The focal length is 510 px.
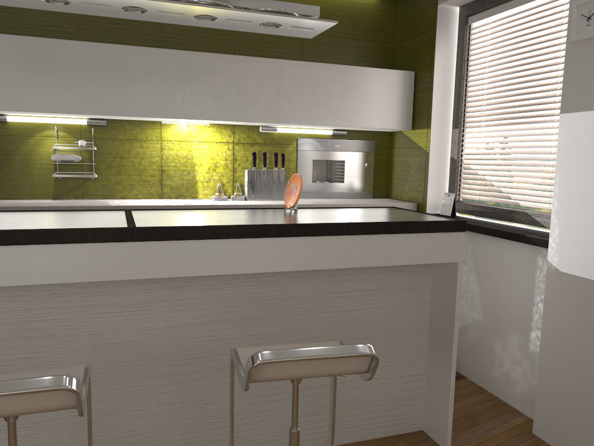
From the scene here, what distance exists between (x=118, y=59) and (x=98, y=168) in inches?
30.1

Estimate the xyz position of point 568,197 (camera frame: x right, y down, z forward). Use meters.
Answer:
(1.29, -0.12, 2.46)

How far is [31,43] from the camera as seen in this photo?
9.82ft

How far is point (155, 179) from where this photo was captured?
3.64 metres

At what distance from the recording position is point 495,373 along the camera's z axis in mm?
3118

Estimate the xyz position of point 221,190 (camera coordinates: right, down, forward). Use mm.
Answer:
(-537, -230, 3679)

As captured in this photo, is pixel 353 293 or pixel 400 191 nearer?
pixel 353 293

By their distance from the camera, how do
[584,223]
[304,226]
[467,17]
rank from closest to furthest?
[304,226], [584,223], [467,17]

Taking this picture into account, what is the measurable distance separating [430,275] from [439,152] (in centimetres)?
144

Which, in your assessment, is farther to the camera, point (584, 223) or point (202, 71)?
point (202, 71)

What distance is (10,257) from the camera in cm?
177

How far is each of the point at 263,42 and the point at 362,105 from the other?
0.86 meters

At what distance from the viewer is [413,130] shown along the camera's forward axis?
3910 mm

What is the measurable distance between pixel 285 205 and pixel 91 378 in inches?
46.8

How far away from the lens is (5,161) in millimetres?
3319

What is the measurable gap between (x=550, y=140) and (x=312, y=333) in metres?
1.76

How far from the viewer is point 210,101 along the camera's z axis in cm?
338

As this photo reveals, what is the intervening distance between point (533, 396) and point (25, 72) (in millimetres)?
3425

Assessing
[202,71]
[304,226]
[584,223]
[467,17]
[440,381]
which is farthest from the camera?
[467,17]

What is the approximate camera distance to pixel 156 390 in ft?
7.23

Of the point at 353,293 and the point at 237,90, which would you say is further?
the point at 237,90

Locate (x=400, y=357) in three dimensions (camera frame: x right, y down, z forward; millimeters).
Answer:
(523, 678, 2597)

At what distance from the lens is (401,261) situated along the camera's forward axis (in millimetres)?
2289
